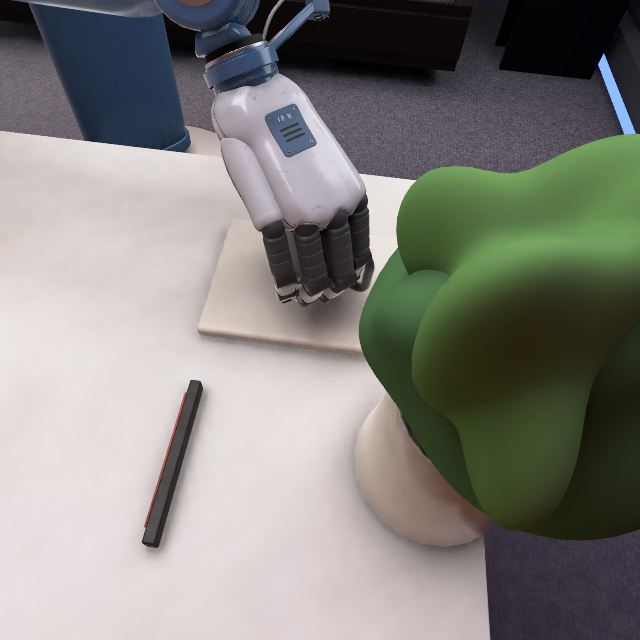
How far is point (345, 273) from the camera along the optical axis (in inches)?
18.58

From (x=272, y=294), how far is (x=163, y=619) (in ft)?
1.11

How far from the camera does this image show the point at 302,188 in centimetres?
41.7

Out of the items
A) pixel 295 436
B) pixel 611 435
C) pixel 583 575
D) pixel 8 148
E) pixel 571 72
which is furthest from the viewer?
pixel 571 72

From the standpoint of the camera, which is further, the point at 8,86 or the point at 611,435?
the point at 8,86

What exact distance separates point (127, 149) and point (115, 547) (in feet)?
1.85

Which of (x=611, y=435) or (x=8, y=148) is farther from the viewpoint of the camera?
(x=8, y=148)

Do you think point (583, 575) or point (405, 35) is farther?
point (405, 35)

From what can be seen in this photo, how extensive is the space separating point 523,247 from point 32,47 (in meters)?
2.86

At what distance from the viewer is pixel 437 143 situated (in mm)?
2038

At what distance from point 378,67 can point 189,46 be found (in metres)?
0.92

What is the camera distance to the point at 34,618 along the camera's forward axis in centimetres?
40.4

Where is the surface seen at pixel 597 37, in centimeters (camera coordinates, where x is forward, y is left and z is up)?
(221.8, -125.5, 127.8)

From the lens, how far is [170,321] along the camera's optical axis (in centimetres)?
57.3

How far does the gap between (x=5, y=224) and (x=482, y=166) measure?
1.77 meters

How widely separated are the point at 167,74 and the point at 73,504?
1172 millimetres

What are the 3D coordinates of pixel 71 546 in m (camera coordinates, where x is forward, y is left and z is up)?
(0.436, 0.221, -0.201)

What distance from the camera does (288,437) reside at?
50.1cm

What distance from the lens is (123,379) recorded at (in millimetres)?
529

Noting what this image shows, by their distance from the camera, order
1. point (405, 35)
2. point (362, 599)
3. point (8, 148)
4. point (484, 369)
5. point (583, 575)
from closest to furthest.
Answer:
point (484, 369)
point (362, 599)
point (8, 148)
point (583, 575)
point (405, 35)

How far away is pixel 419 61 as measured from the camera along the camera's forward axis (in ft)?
6.93

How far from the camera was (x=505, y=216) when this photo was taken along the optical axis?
7.07 inches

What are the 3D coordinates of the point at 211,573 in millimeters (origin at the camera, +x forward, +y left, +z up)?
(429, 95, -222)
